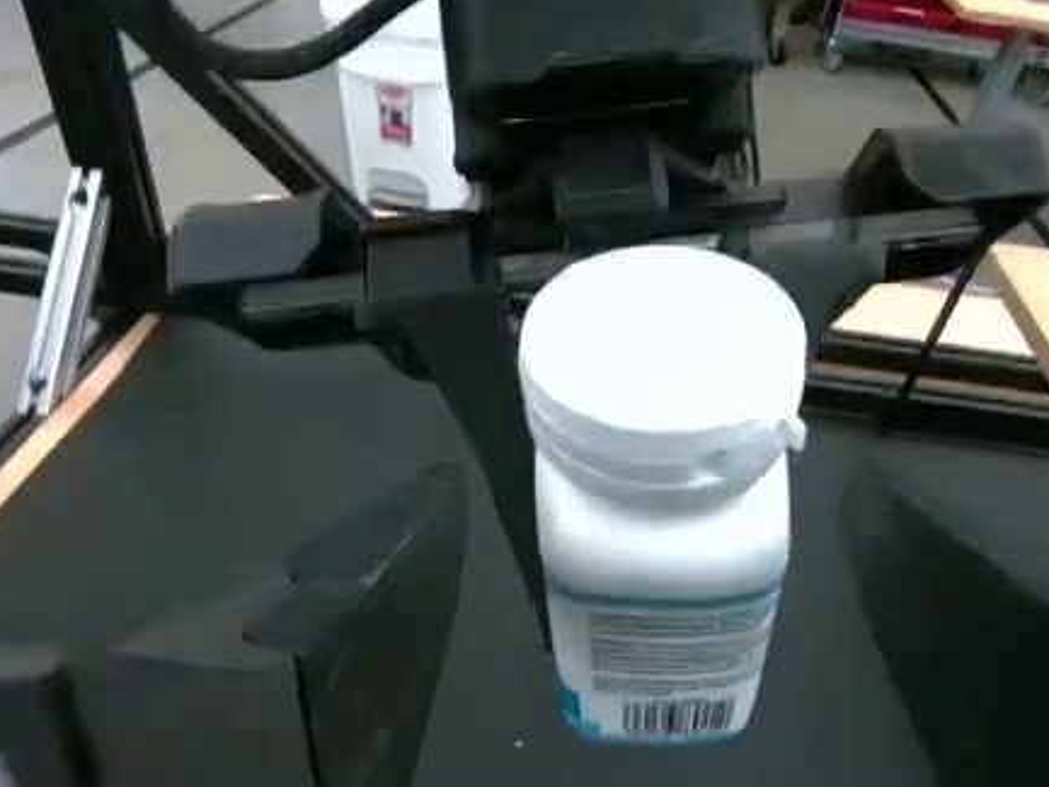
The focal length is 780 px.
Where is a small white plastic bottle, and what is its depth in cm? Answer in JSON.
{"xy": [665, 337], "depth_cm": 10.9}
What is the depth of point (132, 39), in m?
0.428
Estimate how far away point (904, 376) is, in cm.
54.4
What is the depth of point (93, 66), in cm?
44.3
